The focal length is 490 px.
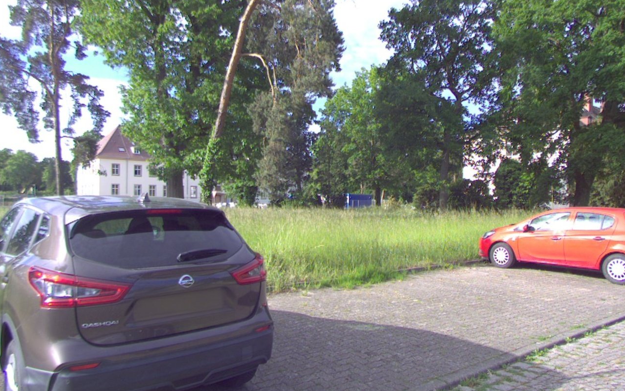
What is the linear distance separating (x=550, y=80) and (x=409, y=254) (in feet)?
117

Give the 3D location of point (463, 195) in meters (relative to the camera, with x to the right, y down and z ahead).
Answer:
(13.47, -0.01, 43.37)

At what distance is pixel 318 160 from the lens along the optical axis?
189 feet

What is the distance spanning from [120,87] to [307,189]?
87.7 feet

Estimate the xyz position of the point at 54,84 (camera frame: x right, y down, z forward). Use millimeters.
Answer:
(-21725, -8982, 40962)

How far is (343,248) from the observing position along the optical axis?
10.3 meters

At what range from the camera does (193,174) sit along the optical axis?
34.3 meters

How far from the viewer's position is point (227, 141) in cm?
3004

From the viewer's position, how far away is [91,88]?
136 ft

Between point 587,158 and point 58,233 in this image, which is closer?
point 58,233

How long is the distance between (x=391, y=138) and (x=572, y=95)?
18901 mm

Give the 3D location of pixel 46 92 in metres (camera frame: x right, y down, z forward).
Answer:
(-22.24, -8.27, 40.71)

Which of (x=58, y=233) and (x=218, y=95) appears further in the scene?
(x=218, y=95)

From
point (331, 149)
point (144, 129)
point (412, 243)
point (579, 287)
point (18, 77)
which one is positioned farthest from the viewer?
point (331, 149)

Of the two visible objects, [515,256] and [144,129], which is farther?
[144,129]

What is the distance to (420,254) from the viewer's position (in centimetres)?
1149

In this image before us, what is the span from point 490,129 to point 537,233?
70.8 feet

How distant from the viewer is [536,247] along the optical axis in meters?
11.0

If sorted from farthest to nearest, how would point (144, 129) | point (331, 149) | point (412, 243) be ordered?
point (331, 149), point (144, 129), point (412, 243)

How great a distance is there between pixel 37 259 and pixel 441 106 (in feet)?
109

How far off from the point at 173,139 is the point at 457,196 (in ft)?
82.9

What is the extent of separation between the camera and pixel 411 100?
3212 centimetres

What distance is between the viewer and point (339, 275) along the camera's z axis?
925 cm
